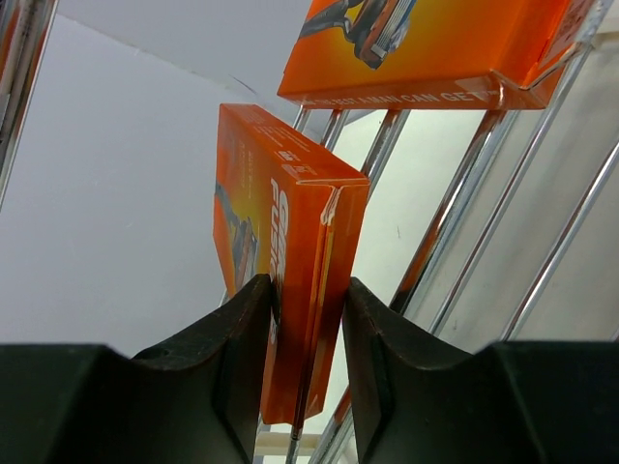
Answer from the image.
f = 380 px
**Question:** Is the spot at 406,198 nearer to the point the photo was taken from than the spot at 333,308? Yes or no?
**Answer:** No

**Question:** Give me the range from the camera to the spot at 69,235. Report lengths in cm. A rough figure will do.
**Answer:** About 48 cm

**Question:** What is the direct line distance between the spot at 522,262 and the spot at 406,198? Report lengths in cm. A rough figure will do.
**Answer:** About 16 cm

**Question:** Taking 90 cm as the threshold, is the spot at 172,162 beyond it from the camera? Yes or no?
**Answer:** No

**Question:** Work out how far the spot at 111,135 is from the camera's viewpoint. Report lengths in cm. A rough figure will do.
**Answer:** About 51 cm

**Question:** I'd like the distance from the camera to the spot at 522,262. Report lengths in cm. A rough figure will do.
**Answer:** About 29 cm

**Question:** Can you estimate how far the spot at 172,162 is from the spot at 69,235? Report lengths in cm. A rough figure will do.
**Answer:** About 16 cm

